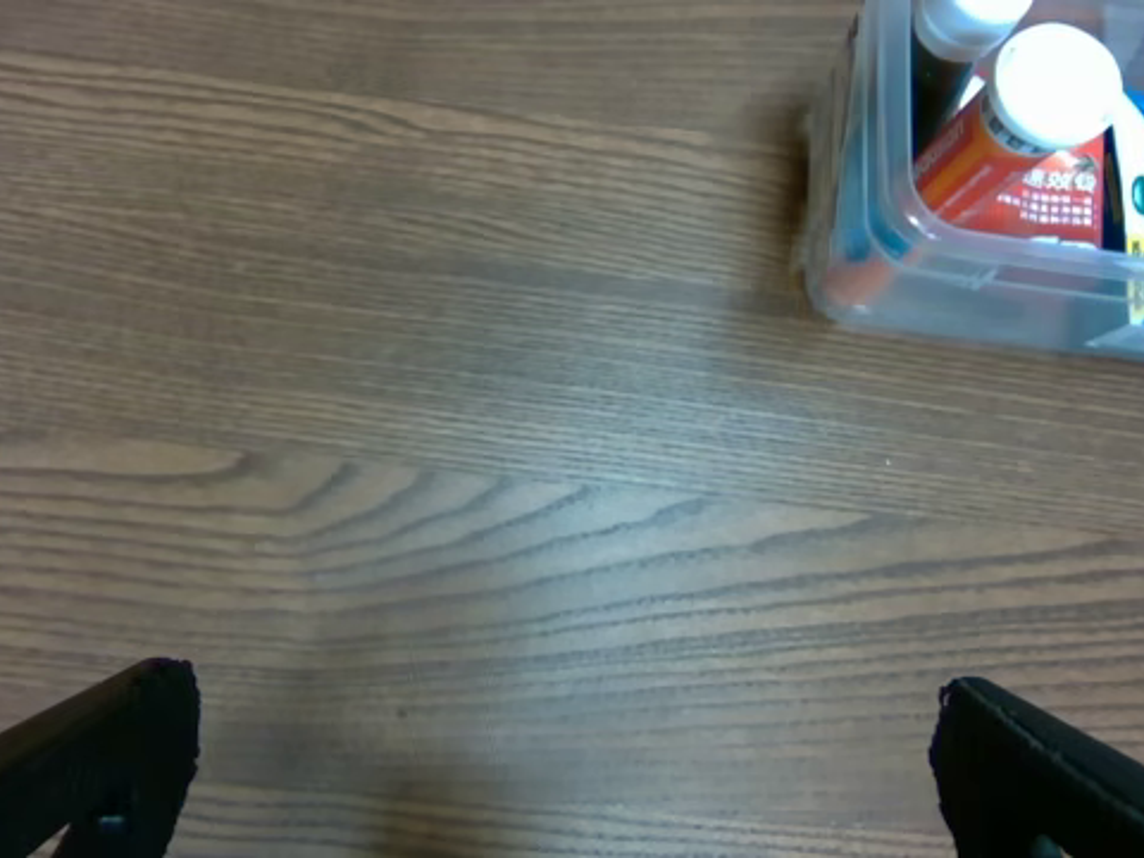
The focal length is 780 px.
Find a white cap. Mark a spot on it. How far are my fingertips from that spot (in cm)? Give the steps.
Where the fingertips would meet: pixel (556, 705), depth ≈ 9.5 cm
White cap: pixel (1054, 82), depth ≈ 20.2 cm
Ahead = object depth − fingertip depth = 20.2 − 9.5 = 10.7 cm
Right of the fingertips ≈ 13.1 cm
Down from the fingertips ≈ -12.6 cm
Distance = √(ahead² + right² + down²) = √(10.7² + 13.1² + (-12.6)²) = 21.1 cm
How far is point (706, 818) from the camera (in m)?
0.29
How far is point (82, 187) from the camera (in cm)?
31.7
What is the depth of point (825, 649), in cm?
30.5
